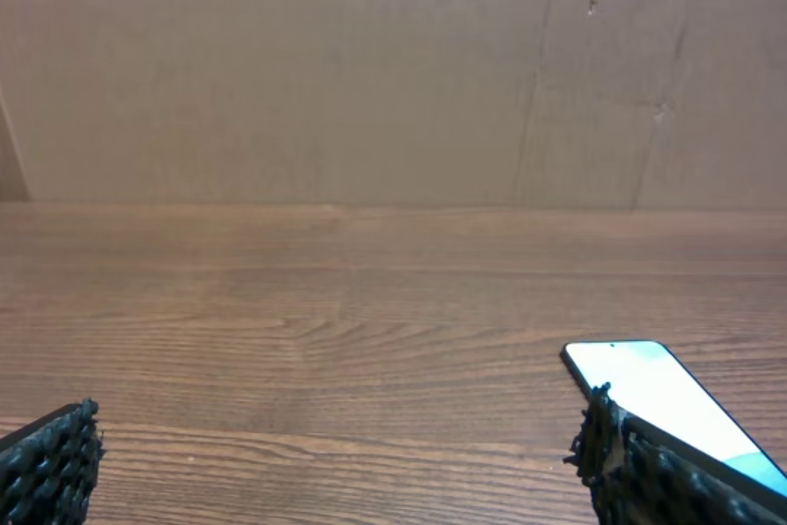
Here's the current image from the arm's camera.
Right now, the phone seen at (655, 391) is 31 cm from the gripper tips.
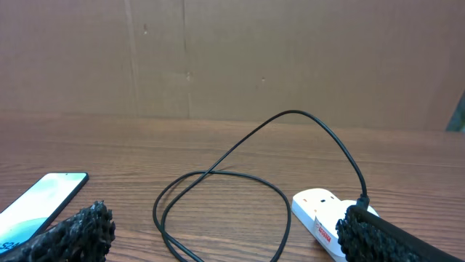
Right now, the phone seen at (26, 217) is 37 cm from the gripper tips.
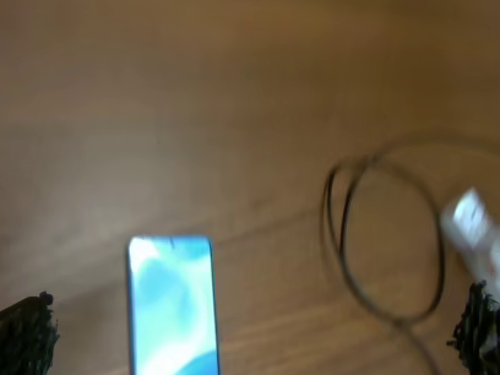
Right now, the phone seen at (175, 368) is 28 cm from the gripper tips.
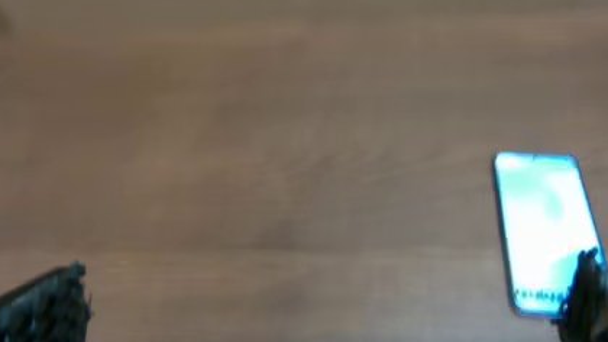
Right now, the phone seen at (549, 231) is 36 cm from the gripper tips.
